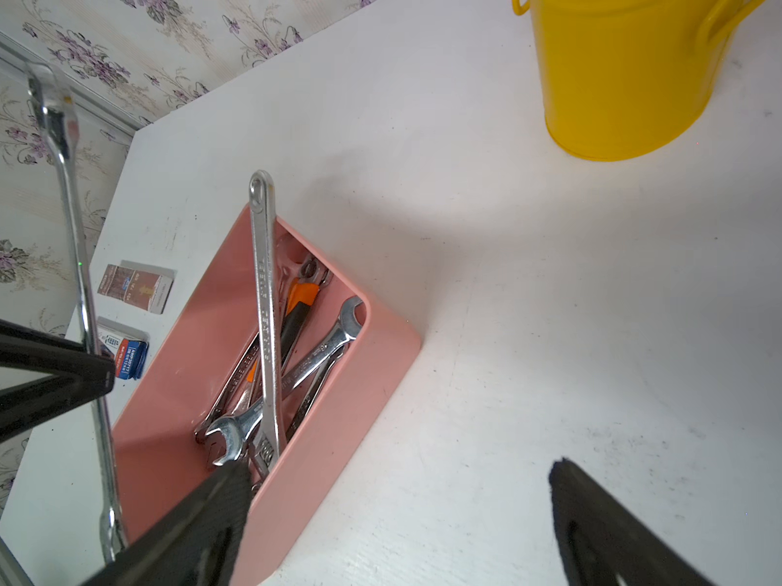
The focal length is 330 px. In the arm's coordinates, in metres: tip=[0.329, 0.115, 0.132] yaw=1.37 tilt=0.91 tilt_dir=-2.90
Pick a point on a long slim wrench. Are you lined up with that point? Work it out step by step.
Long slim wrench: at (266, 303)
Spot straight below the gripper: (493, 445)
Gap right in the picture: about -0.145 m
Gap up in the picture: about 0.090 m
Picture right, in the arm's axes = (cos(yaw), sin(yaw)) = (cos(1.37), sin(1.37)) = (0.199, 0.980)
Picture up, in the arm's axes = (-sin(yaw), cos(yaw)) = (-0.980, 0.199)
Move = gap right * picture right + gap up * picture up = -0.145 * (0.199, 0.980) + 0.090 * (-0.980, 0.199) = (-0.117, -0.124) m
Target = tip + move = (0.329, 0.115) + (-0.117, -0.124) = (0.212, -0.009) m
Distance to move = sqrt((-0.117)^2 + (-0.124)^2) = 0.170 m
Lined up (within 0.02 m)? 0.170 >= 0.02, so no
